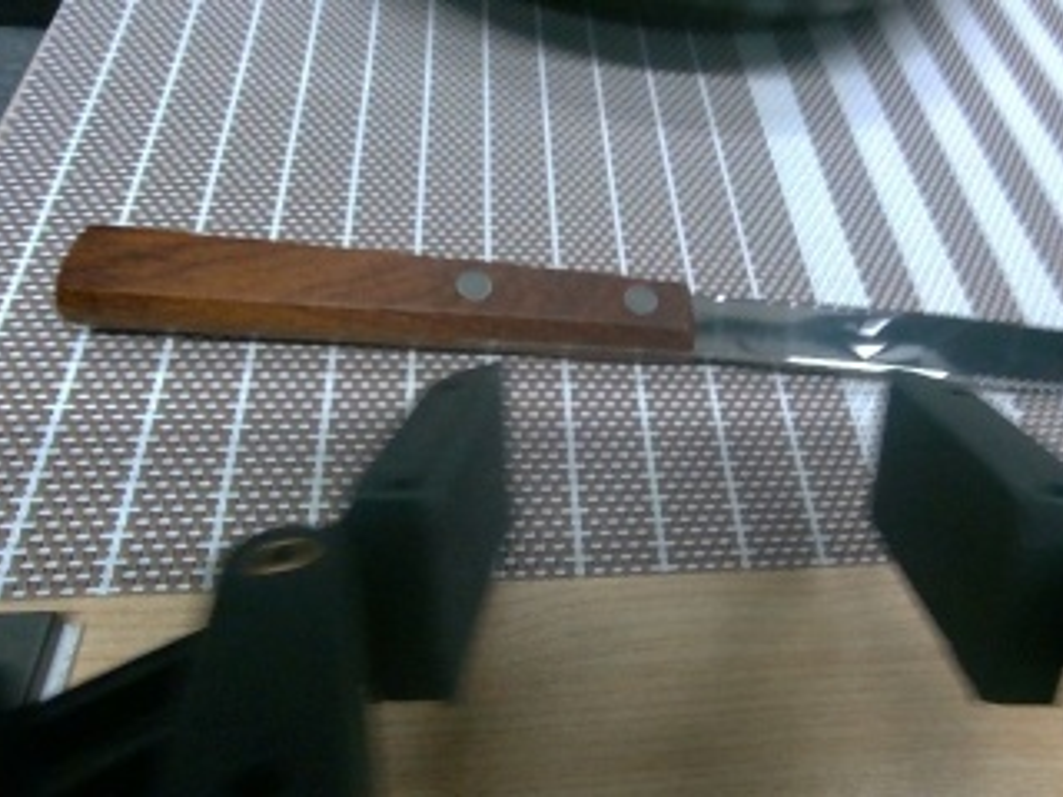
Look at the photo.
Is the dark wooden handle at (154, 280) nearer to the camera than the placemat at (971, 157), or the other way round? The dark wooden handle, by the look of it.
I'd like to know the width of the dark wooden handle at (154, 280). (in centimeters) Around 1.5cm across.
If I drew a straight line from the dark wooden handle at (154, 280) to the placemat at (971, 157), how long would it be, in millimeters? Around 175mm.
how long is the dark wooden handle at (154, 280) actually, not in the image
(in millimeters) It's about 100mm long.
